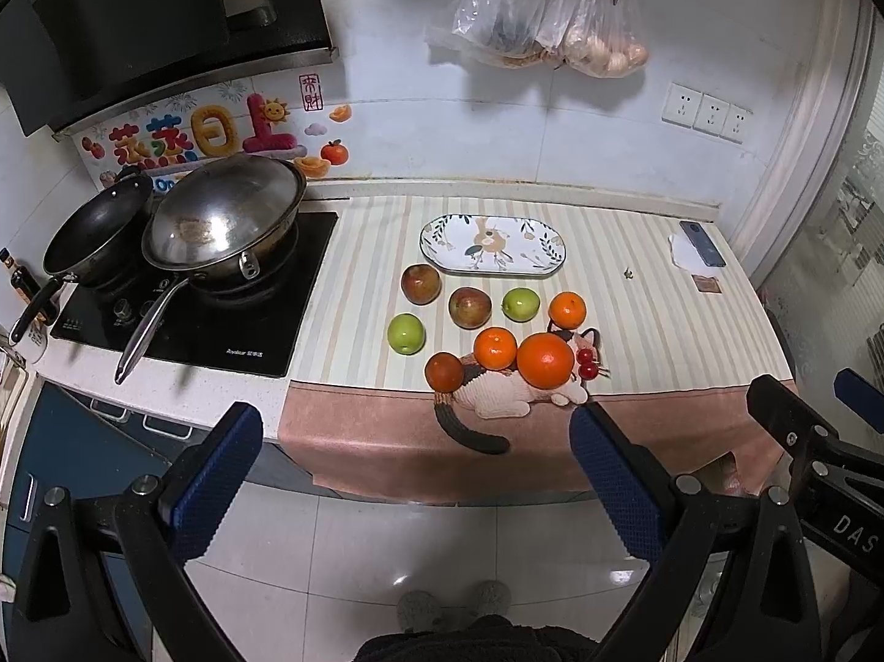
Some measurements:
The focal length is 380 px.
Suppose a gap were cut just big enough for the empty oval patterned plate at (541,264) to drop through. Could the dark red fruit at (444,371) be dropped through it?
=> yes
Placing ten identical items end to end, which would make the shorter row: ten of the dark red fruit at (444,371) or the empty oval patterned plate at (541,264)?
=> the dark red fruit
